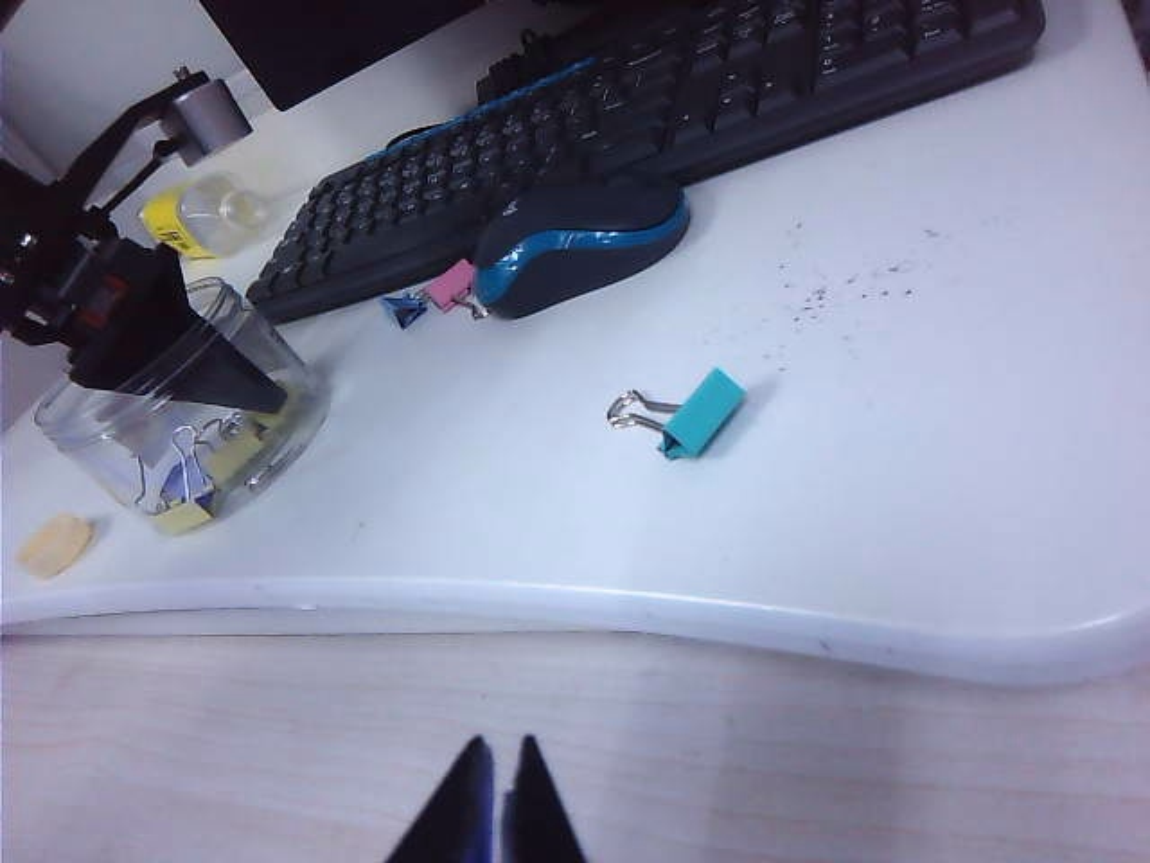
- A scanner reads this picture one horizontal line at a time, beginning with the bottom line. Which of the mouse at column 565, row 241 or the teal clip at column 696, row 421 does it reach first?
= the teal clip
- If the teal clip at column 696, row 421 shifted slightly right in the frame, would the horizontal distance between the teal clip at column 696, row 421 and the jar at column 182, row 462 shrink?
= no
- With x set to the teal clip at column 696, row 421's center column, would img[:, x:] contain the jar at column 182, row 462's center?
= no
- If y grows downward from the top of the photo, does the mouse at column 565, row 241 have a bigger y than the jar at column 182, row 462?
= no
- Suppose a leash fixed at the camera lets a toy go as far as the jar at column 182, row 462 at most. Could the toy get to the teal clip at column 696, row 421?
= yes
